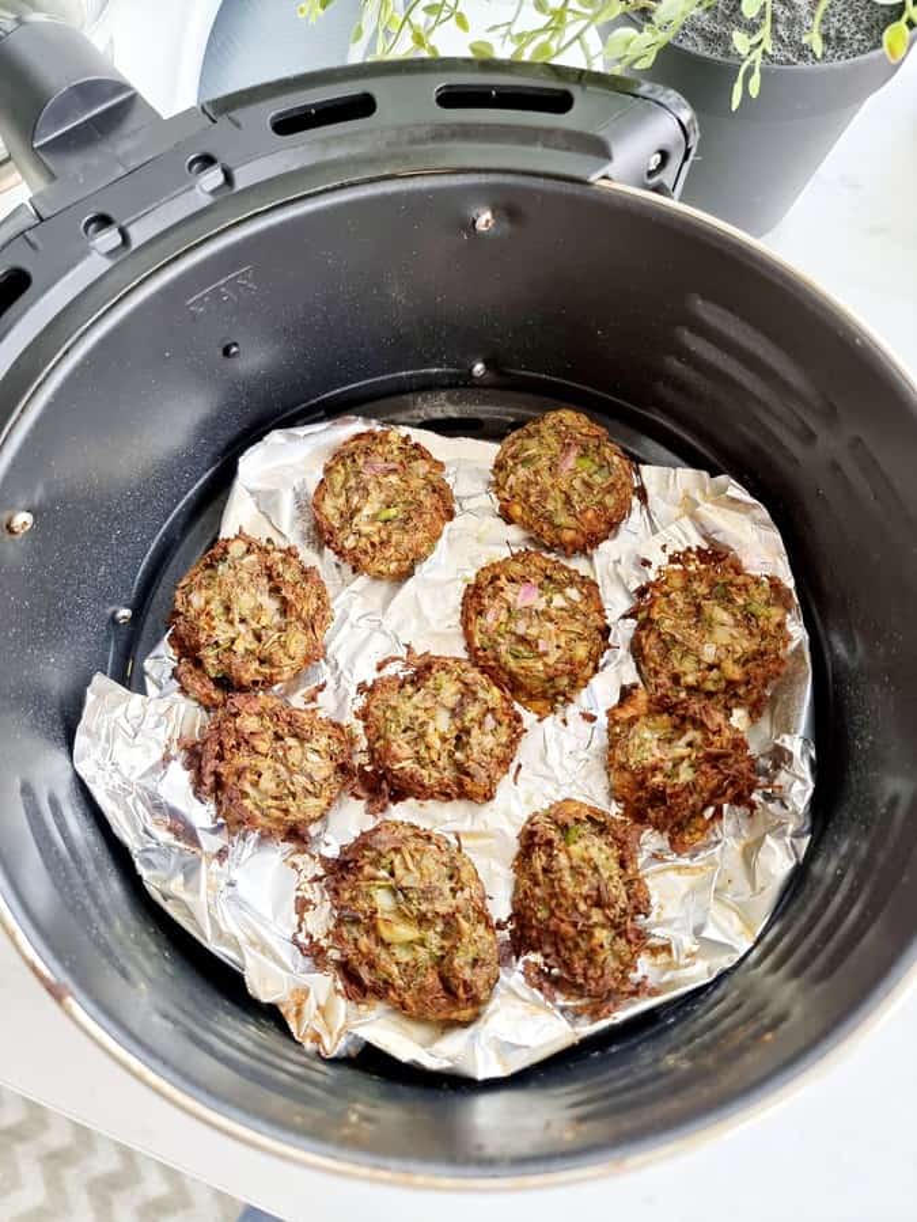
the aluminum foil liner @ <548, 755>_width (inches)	7.6
